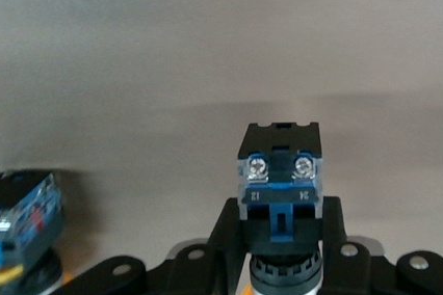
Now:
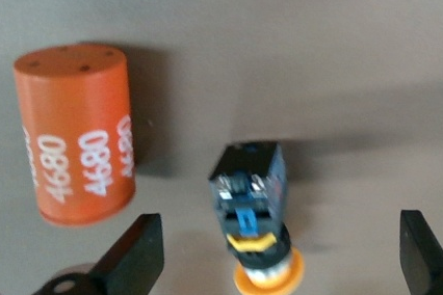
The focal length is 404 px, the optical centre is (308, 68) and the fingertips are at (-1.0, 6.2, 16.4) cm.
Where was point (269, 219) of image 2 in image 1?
[15, 251]
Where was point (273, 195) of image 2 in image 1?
[23, 226]
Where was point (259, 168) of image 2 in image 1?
[9, 199]
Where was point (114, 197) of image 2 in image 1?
out of view
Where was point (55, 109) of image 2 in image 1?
out of view
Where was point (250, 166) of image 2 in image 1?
out of view
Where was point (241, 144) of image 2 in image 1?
[12, 173]
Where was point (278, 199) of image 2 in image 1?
[33, 231]
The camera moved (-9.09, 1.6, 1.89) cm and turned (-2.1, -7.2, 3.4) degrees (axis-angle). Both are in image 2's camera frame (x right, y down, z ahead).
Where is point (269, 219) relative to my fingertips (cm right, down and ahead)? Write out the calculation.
Same point in image 1: (15, 251)
Lens distortion: small
Without the rotation = (15, 251) rotated by (2.1, 7.2, -3.4) degrees = (100, 235)
Disparity in x = 100 − 269 = -169 px
Pixels from centre = 100 − 308 = -208 px
Depth = (focal length × move right − pixels from centre × move ahead) / disparity = (404 × (-9.09) − (-208) × 1.89) / (-169) = (-3672.36 − (-393.12)) / (-169) = -3279.24 / (-169) = 19.4 cm
Right of the camera = (x − centre x) × depth / focal length = (269 − 308) × 19.4 / 404 = -1.9 cm
Down from the camera = (y − centre y) × depth / focal length = (219 − 68) × 19.4 / 404 = 7.3 cm
Offset = (right, down, depth) − fingertips = (-1.9, 7.3, 19.4) − (-1.0, 6.2, 16.4) = (-0.9, 1.1, 3.0) cm
Between the fingers? no
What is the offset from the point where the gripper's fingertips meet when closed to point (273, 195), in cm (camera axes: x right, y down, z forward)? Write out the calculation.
Same point in image 1: (23, 226)
Lens distortion: small
Without the rotation = (23, 226) rotated by (2.1, 7.2, -3.4) degrees = (105, 212)
Disparity in x = 105 − 273 = -168 px
Pixels from centre = 105 − 308 = -203 px
Depth = (focal length × move right − pixels from centre × move ahead) / disparity = (404 × (-9.09) − (-203) × 1.89) / (-168) = (-3672.36 − (-383.67)) / (-168) = -3288.69 / (-168) = 19.6 cm
Right of the camera = (x − centre x) × depth / focal length = (273 − 308) × 19.6 / 404 = -1.7 cm
Down from the camera = (y − centre y) × depth / focal length = (195 − 68) × 19.6 / 404 = 6.2 cm
Offset = (right, down, depth) − fingertips = (-1.7, 6.2, 19.6) − (-1.0, 6.2, 16.4) = (-0.7, 0.0, 3.2) cm
Between the fingers? no
